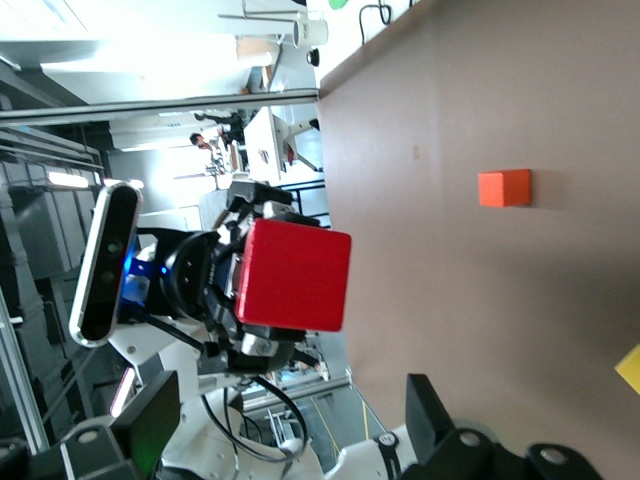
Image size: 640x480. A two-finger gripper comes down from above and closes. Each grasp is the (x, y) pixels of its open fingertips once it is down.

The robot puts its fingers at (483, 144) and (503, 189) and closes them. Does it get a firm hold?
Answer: No

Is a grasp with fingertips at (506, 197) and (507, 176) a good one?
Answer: No

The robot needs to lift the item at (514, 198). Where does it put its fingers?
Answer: [[497, 164], [515, 212]]

